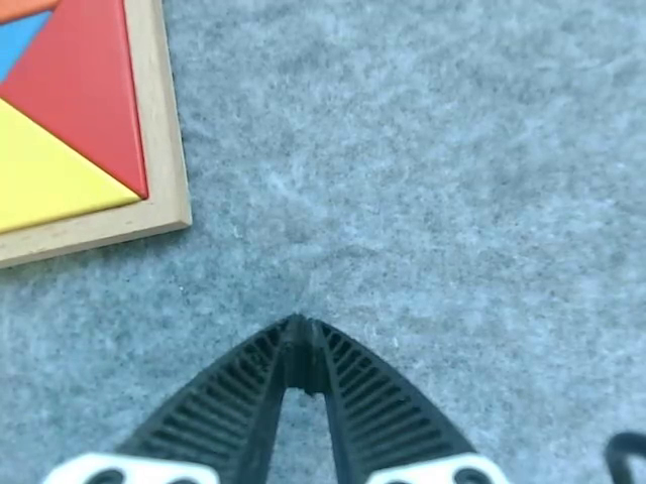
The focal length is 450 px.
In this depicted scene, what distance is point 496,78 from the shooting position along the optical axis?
0.139 m

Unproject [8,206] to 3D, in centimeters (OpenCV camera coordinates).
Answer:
(-10.2, -1.1, 14.3)

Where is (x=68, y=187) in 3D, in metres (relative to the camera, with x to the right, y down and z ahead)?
(-0.082, -0.017, 0.141)

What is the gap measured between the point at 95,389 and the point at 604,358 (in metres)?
0.149

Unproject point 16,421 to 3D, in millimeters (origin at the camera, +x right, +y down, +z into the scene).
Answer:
(-100, 57, 143)

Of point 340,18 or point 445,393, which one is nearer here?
point 445,393

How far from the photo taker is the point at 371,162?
14.0 cm

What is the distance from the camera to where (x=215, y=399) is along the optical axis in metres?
0.094

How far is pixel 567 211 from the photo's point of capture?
131mm

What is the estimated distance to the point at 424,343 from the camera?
0.131 meters

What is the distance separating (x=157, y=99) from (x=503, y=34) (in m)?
0.109

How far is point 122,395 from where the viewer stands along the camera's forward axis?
0.140m

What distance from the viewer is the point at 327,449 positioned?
0.425 feet

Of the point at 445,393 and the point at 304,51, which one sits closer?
the point at 445,393

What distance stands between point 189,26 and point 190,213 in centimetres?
6.5

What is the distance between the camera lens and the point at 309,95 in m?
0.146

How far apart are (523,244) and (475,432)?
0.178 feet

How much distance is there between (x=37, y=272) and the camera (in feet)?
0.492

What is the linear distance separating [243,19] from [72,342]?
11.9cm

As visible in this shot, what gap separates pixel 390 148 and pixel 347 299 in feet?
0.158
